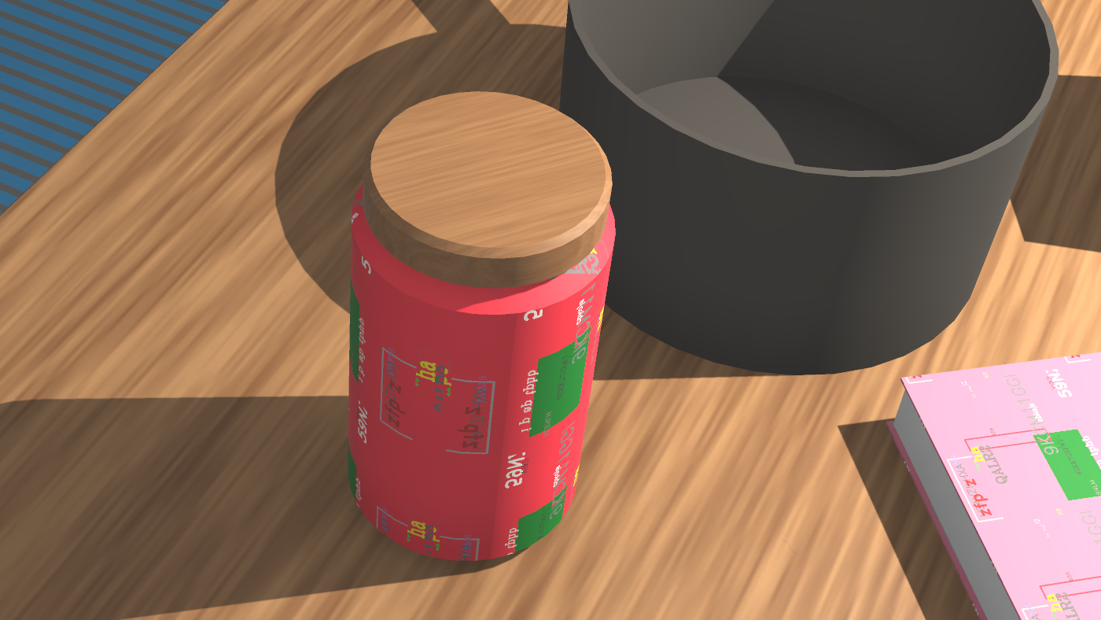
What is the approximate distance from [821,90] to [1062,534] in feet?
0.802

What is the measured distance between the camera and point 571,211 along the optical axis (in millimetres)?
488

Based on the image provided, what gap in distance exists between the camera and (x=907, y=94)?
2.382 ft

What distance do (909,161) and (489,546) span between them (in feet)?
0.860

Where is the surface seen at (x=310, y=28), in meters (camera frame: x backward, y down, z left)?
(-0.754, -0.116, 0.099)

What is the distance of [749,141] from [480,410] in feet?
0.815

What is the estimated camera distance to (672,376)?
0.635m

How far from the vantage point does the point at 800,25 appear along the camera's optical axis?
731 millimetres

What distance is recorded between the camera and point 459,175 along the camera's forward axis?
1.623 ft

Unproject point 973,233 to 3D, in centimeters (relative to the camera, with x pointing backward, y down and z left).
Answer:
(-62.0, -2.6, -14.3)

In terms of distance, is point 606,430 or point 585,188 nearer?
point 585,188

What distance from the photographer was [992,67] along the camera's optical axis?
2.226 feet

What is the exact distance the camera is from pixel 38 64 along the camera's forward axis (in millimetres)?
1858

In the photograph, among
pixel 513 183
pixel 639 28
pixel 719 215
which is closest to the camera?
pixel 513 183

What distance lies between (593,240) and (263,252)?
0.201 m

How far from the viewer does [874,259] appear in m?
0.601

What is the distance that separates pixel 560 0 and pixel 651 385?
22.2cm

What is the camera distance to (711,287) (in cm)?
61.7

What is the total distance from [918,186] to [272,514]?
23.0 centimetres

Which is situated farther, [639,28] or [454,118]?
[639,28]

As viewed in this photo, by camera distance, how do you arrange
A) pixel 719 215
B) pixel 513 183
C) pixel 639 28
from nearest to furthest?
pixel 513 183 → pixel 719 215 → pixel 639 28

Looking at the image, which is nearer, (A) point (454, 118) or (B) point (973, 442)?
(A) point (454, 118)

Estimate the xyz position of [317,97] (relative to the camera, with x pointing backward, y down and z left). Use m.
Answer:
(-0.723, -0.084, 0.092)
